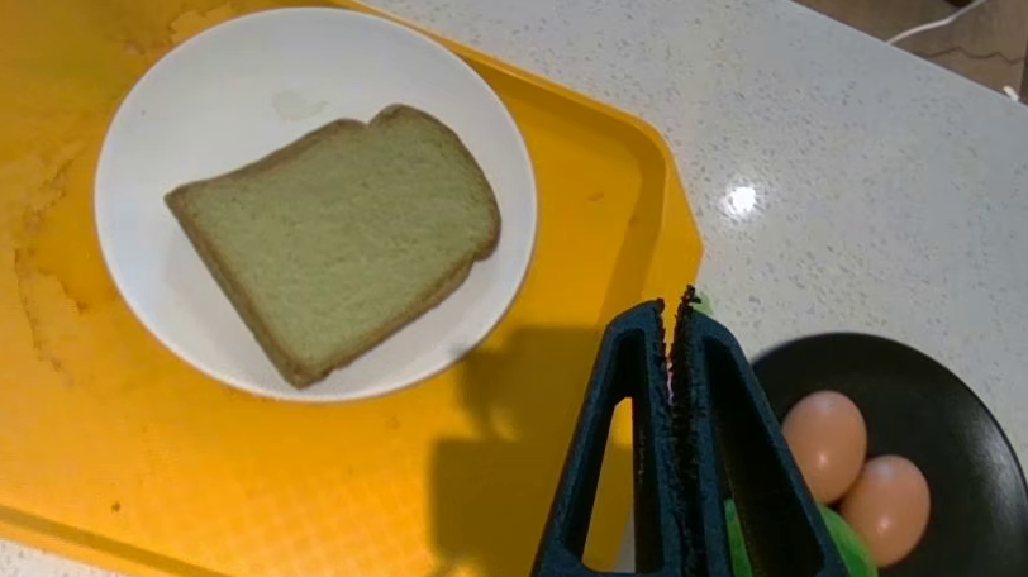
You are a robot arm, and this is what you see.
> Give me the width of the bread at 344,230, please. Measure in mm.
132 millimeters
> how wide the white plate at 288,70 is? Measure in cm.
20.1 centimeters
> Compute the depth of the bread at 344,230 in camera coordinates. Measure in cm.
38.2 centimeters
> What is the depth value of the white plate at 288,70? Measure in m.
0.399 meters
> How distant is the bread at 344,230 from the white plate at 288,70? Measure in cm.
9.1 centimeters
